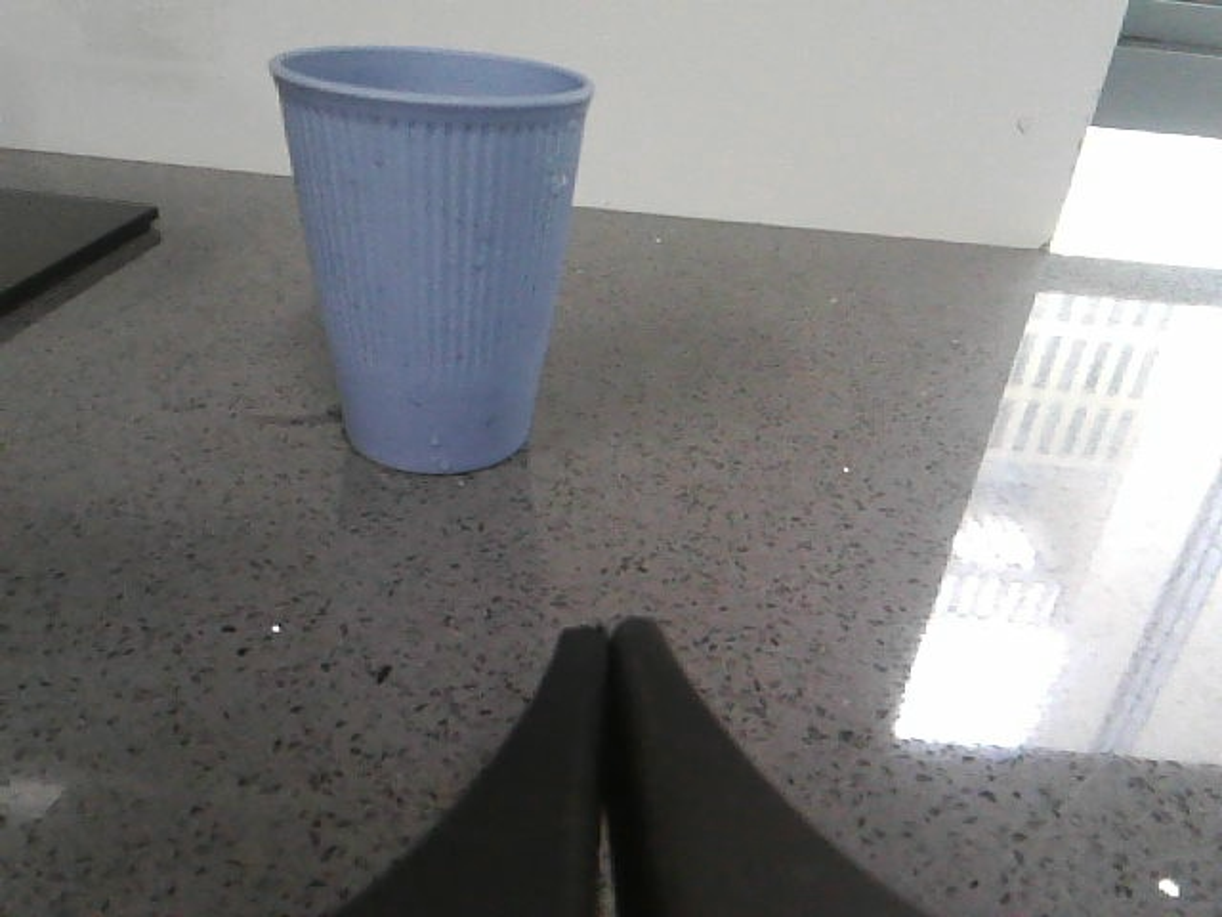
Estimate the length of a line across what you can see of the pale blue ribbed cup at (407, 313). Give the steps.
Actual size ≈ 12.5 cm
Endpoints: (392, 467), (434, 48)
Size in pixels = √((434 − 392)² + (467 − 48)²) = 421 px
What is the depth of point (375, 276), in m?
0.237
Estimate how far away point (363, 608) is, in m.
0.220
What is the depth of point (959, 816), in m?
0.183
